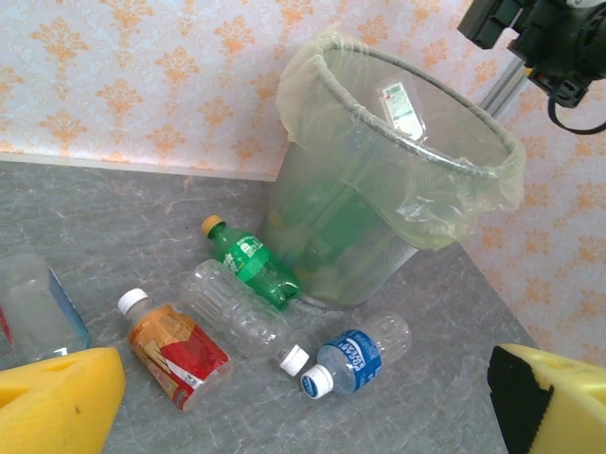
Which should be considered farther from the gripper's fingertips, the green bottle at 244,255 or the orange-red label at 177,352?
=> green bottle
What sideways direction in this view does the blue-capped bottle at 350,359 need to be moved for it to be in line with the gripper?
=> left
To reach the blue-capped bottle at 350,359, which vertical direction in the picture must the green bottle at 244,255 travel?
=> down
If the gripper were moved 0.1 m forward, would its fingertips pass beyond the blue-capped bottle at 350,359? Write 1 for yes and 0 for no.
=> 0
